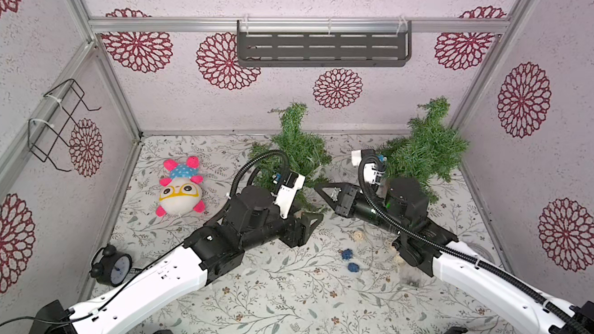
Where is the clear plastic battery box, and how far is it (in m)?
(409, 277), 0.892 m
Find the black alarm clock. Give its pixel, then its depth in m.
(110, 265), 0.838 m
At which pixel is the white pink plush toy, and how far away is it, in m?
(180, 193), 0.975 m
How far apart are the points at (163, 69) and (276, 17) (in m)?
0.403
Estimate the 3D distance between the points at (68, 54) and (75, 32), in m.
0.075
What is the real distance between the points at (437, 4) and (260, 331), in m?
0.978
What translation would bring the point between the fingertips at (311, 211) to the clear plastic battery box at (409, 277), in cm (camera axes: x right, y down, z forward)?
27.6, 19.6, 15.9
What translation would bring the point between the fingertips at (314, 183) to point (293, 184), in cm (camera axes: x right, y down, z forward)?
-4.8, -0.3, -8.7
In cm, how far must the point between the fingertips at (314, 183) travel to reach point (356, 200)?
10.7
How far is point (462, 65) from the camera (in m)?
1.080
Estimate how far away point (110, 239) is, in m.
0.972
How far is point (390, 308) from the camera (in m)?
0.846
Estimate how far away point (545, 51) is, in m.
0.858
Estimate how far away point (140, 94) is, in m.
1.139
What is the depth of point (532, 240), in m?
0.902
